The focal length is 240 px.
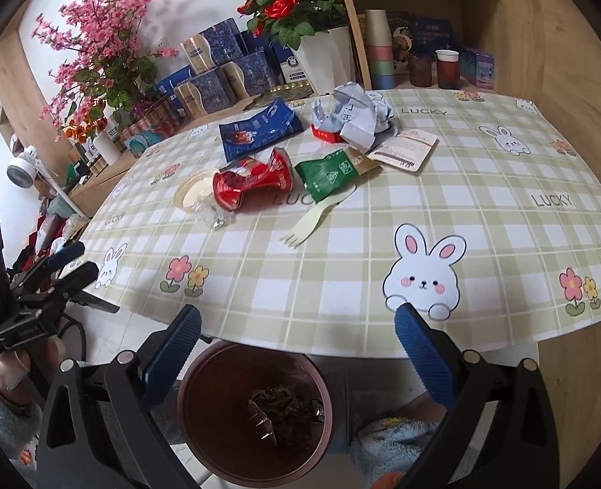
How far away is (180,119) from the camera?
0.828 meters

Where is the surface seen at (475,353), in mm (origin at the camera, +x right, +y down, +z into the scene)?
(63, 39, 63)

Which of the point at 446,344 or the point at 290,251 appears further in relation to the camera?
the point at 290,251

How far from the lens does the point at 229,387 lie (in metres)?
0.412

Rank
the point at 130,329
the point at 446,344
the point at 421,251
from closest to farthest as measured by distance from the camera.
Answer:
the point at 446,344 < the point at 421,251 < the point at 130,329

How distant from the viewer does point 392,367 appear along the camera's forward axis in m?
0.560

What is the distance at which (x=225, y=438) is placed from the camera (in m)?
0.334

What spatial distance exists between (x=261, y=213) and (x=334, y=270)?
0.124m

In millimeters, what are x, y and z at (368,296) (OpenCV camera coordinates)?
(57, 44, 196)

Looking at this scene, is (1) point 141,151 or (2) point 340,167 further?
(1) point 141,151

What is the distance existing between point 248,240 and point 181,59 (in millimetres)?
1070

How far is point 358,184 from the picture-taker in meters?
0.281

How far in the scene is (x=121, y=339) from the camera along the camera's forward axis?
833 millimetres

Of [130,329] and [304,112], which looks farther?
[130,329]

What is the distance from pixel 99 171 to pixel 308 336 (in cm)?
151.9

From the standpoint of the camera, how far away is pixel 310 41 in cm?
42.1

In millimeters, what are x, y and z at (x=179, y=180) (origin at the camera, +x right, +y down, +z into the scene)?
(-241, -127, 429)

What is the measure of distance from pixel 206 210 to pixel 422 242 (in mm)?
252

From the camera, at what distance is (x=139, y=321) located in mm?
867

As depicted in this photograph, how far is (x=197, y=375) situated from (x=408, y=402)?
1.699 ft

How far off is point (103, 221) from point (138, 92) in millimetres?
794

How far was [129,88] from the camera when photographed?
2.391 feet

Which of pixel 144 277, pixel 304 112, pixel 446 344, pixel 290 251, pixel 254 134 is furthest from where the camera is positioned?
pixel 304 112
